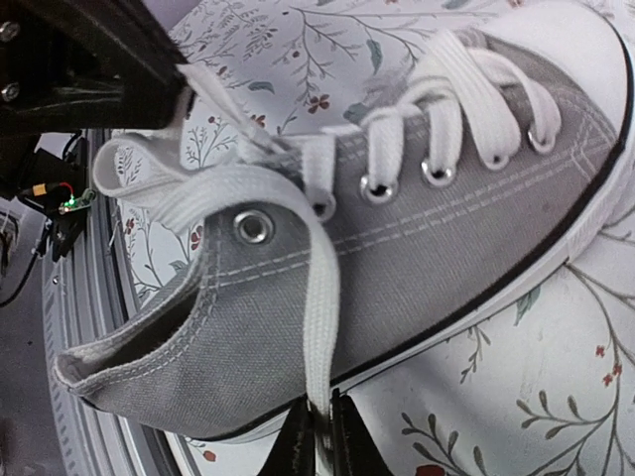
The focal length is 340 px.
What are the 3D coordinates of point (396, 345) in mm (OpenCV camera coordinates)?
(22, 31, 92)

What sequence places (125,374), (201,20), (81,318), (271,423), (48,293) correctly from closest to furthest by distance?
(125,374) < (271,423) < (81,318) < (48,293) < (201,20)

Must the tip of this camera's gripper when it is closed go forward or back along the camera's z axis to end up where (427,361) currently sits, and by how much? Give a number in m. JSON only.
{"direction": "forward", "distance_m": 0.018}

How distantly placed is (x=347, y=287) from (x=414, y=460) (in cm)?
7.4

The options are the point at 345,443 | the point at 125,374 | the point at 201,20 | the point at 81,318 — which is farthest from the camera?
the point at 201,20

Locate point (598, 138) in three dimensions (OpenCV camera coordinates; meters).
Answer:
(0.085, -0.030, 0.075)

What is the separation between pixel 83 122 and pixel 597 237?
173mm

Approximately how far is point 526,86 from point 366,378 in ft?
0.355

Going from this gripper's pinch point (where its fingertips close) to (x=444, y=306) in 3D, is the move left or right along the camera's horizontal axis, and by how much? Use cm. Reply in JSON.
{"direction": "right", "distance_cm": 3.2}

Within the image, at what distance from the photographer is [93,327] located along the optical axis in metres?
0.219

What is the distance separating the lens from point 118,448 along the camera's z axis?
164 millimetres

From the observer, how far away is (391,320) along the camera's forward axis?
8.6cm

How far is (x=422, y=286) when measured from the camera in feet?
0.275

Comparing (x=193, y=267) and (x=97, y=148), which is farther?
(x=97, y=148)

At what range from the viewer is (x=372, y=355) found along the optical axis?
0.092 meters

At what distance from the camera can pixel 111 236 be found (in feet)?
0.848

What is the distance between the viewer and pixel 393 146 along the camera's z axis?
0.248 ft

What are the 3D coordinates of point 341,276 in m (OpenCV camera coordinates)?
(0.006, 0.010, 0.083)

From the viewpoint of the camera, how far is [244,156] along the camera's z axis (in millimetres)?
74

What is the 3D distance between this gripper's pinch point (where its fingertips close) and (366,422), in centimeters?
3.0

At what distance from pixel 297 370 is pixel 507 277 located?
6.5 centimetres

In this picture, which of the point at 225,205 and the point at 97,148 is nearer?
the point at 225,205

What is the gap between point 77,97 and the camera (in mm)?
75

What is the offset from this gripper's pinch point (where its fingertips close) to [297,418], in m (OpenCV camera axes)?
(-0.007, -0.006, -0.016)

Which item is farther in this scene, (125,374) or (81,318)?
(81,318)

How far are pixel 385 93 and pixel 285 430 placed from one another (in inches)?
6.21
